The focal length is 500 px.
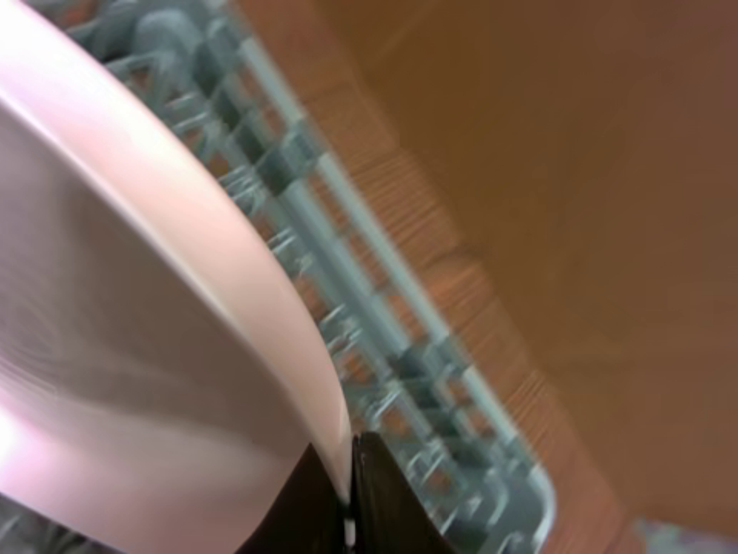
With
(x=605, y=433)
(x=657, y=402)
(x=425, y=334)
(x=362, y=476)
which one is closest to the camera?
(x=362, y=476)

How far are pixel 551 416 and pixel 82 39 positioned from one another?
0.547 m

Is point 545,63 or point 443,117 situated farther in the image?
point 443,117

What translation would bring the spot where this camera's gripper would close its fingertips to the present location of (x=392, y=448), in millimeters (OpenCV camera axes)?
(24, 108, 321)

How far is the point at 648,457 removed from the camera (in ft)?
1.702

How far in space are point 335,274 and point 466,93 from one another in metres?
0.211

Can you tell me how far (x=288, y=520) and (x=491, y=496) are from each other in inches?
15.67

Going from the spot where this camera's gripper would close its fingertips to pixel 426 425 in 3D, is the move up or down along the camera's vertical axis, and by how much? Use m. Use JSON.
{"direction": "down", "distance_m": 0.091}

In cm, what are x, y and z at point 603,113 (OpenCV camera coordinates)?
(17.9, -12.5, 38.8)

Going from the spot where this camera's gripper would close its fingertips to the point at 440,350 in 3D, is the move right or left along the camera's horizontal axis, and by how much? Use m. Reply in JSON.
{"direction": "right", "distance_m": 0.058}

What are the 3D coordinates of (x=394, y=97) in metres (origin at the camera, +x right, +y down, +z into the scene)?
(0.025, -0.182, 0.509)

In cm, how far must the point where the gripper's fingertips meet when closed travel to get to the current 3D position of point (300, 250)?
31.6

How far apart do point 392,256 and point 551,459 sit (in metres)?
0.320

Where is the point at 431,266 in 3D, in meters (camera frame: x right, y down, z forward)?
(0.062, -0.010, 0.509)

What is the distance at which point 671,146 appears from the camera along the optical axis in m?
0.369

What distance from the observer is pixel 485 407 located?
1.237 feet

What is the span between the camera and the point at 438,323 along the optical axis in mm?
366

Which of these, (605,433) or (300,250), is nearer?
(300,250)

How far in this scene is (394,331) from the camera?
39.2cm

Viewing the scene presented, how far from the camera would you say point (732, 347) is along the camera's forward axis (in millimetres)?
411

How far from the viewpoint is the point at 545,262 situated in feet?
1.598

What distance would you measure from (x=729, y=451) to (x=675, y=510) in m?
0.111

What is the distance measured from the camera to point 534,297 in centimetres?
51.5

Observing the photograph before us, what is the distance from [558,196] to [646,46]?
132mm

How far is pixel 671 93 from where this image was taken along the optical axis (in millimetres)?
353

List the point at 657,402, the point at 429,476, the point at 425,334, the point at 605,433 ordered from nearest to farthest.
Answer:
the point at 425,334
the point at 429,476
the point at 657,402
the point at 605,433

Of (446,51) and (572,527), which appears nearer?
(446,51)
